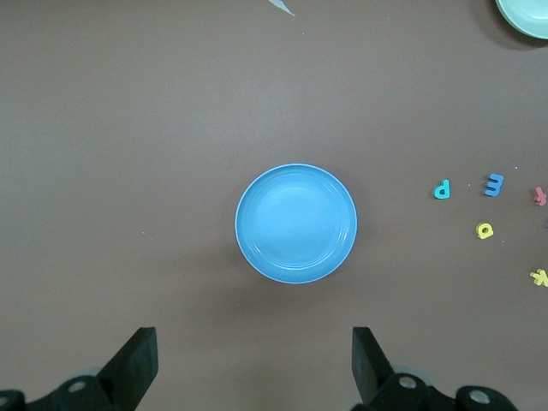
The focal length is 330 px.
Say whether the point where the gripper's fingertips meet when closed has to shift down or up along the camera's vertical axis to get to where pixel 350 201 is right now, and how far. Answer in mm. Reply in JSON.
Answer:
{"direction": "up", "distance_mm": 74}

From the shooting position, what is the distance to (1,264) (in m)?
0.561

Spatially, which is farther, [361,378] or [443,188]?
[443,188]

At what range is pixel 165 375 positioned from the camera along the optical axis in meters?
0.593

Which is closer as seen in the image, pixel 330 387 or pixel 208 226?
pixel 208 226

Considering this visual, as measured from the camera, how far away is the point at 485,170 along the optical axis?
0.559 meters

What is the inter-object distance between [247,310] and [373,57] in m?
0.472

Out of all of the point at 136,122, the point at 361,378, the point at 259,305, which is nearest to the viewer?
the point at 361,378

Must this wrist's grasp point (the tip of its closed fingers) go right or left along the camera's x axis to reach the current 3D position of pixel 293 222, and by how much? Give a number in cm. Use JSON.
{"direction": "right", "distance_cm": 3.8}

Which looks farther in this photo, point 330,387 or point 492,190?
point 330,387

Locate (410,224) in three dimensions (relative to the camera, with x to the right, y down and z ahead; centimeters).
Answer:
(23.0, 2.7, 56.8)

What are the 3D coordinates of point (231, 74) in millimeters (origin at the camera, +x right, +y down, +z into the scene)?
(-72, -215, 530)

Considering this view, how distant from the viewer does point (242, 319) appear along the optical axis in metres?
0.582

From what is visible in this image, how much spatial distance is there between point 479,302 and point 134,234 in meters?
0.616

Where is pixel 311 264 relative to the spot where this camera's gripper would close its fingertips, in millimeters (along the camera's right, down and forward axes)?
(69, 30, 397)

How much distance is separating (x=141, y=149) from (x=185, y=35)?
19.4 centimetres

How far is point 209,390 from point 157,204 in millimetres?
348

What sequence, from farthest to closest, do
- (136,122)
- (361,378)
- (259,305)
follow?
(259,305) → (136,122) → (361,378)

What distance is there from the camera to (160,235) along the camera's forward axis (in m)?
0.560

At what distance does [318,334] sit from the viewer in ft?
1.930

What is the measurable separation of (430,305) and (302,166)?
337mm

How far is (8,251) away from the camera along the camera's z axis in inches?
21.98

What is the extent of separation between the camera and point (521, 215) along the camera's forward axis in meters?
0.570

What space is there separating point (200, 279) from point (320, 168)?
279mm

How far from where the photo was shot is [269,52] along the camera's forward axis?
0.527 metres

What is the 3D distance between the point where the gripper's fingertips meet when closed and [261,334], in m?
0.451

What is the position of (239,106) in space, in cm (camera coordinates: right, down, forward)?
(-6.0, -16.6, 53.7)
